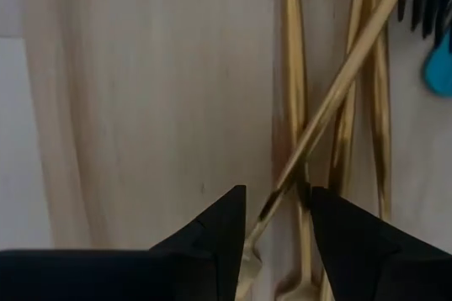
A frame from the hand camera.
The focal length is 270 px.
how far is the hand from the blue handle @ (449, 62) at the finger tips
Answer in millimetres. 90 mm
